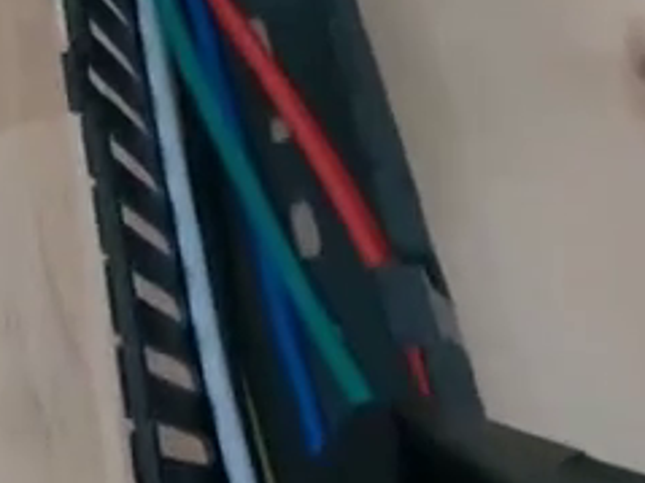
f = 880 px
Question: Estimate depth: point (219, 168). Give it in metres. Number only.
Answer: 0.183

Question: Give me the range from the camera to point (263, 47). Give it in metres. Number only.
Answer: 0.188

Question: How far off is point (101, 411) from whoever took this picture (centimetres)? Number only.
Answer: 18.2

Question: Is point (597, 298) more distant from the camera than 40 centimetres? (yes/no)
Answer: no

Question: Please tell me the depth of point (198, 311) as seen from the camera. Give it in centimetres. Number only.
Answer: 17.1

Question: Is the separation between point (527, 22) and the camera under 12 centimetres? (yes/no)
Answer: no

